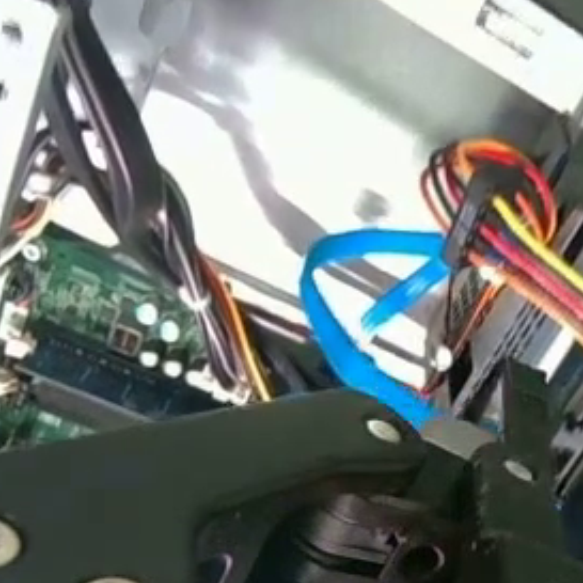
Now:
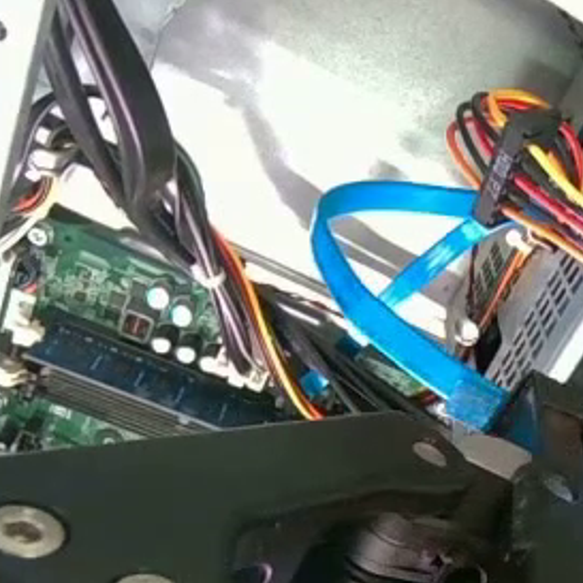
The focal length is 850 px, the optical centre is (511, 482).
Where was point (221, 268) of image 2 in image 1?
[207, 291]
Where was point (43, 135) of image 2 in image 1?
[40, 159]
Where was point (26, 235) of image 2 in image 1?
[21, 251]
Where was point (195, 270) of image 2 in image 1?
[182, 292]
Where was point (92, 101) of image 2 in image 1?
[86, 134]
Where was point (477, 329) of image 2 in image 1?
[451, 355]
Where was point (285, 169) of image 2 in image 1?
[272, 193]
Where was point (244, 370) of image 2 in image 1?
[228, 386]
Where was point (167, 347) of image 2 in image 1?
[155, 360]
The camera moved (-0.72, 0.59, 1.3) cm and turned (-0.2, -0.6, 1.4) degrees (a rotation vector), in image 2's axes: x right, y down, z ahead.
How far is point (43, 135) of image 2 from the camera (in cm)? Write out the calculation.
Same point in image 1: (40, 159)
Lens distortion: too large to triangulate
Depth ≈ 25.4 cm
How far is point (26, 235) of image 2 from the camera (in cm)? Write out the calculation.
Same point in image 1: (21, 251)
Lens distortion: too large to triangulate
Depth ≈ 29.6 cm
